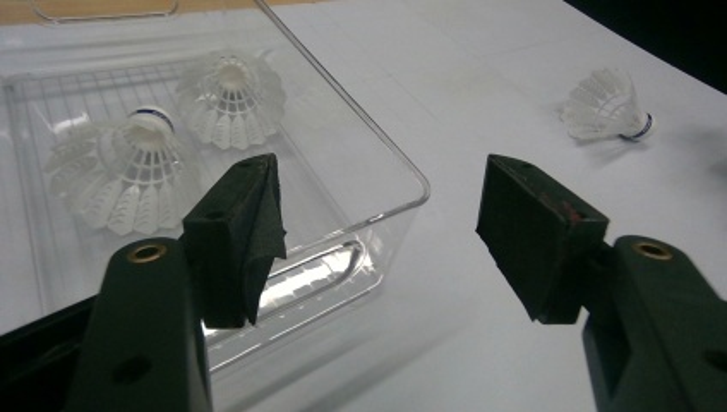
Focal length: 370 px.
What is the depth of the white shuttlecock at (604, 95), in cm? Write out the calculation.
Physical size ~ 6.1 cm
Edge pixels: (604, 69), (606, 137)
Size in the image = sqrt((606 - 604)**2 + (137 - 69)**2) = 68 px
Depth = focal length * physical size / size in the image = 370 * 6.1 / 68 = 33.2 cm
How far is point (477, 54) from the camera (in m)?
0.41
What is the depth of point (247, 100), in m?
0.27
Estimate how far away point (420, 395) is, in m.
0.17
